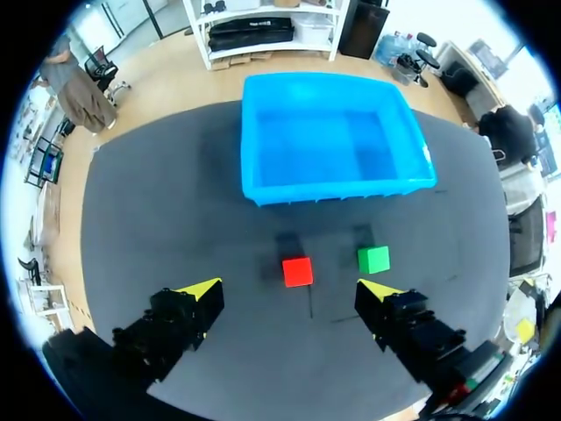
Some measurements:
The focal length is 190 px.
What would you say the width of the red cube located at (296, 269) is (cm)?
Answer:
Roughly 2.9 cm.
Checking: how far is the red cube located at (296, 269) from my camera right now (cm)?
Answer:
I'd say 19.2 cm.
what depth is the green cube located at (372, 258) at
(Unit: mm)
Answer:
About 195 mm.
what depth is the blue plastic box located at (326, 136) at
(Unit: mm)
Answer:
The depth is 247 mm.
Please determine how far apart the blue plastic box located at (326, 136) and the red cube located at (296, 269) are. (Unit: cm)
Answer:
Close to 18.6 cm.
